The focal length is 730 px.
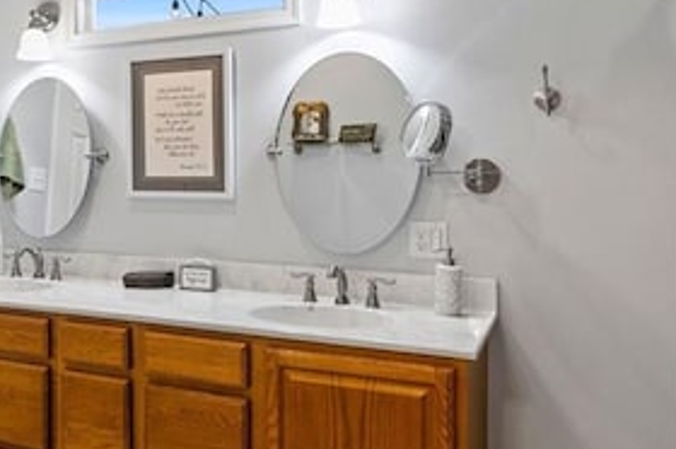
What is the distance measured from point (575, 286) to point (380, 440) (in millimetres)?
810

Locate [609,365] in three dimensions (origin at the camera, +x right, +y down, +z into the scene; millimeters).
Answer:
(769, 408, 2418)

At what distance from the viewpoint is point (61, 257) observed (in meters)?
2.96

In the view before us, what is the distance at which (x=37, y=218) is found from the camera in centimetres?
299

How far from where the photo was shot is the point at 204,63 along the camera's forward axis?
275 cm

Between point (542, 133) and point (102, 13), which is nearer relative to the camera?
point (542, 133)

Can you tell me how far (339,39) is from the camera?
2.62 meters

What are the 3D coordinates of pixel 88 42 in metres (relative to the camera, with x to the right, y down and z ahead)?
(-1.06, -0.77, 2.89)

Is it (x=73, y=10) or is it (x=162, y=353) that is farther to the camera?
(x=73, y=10)

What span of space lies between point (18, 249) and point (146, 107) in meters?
0.89

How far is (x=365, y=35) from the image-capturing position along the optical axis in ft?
8.51

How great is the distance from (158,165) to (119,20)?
0.66 metres

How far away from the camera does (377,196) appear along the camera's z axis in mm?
2591

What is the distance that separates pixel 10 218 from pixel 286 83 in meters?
1.41

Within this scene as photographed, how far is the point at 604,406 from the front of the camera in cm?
243

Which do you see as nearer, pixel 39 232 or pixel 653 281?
pixel 653 281

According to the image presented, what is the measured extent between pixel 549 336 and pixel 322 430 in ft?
2.64

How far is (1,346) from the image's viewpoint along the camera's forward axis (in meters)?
2.40

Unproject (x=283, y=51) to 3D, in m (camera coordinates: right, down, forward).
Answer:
(-0.21, -0.64, 2.68)

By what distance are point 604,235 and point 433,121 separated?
603 millimetres

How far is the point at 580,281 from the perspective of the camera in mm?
2427
